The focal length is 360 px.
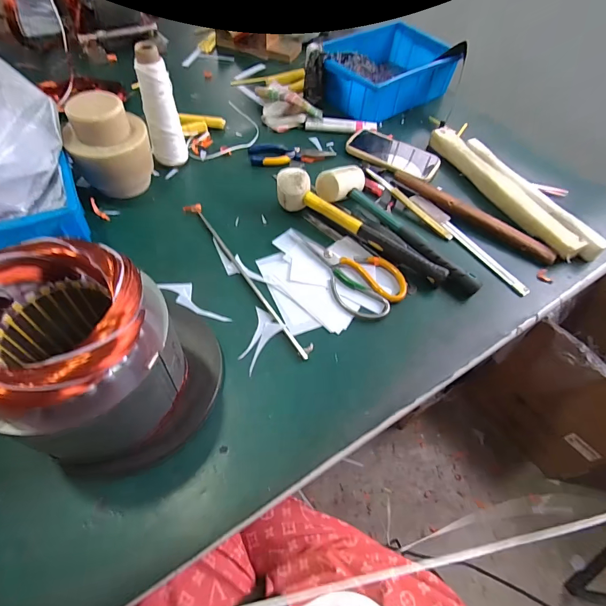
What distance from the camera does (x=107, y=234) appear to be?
1.706 feet

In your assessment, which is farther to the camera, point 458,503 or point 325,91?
point 458,503

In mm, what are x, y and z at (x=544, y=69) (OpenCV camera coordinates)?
(847, -817, 1244)

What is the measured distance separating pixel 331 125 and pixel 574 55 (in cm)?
103.4

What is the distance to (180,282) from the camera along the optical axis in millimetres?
480

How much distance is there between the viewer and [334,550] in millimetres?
440

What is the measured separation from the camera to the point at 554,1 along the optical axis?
43.86 inches

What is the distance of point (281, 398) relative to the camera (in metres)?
0.403

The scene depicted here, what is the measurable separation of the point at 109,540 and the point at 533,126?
1.766 metres

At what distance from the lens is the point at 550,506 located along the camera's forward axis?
106.3cm

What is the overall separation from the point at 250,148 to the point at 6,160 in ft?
1.190

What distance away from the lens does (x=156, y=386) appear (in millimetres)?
298

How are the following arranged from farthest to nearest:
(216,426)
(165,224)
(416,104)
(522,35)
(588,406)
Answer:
(522,35) → (588,406) → (416,104) → (165,224) → (216,426)

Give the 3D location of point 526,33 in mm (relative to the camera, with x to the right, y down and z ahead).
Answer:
(770, -930, 1225)

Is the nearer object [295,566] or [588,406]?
[295,566]

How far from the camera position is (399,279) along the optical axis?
49.6cm

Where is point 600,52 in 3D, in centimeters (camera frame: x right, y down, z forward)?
(90.3, -76.1, 107.6)

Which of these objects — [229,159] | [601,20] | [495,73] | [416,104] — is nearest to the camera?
[229,159]

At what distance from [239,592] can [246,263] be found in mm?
410

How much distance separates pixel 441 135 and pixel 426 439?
0.907m

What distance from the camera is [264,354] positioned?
0.426 metres

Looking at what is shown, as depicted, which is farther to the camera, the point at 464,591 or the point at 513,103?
the point at 513,103

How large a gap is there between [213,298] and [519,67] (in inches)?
59.91
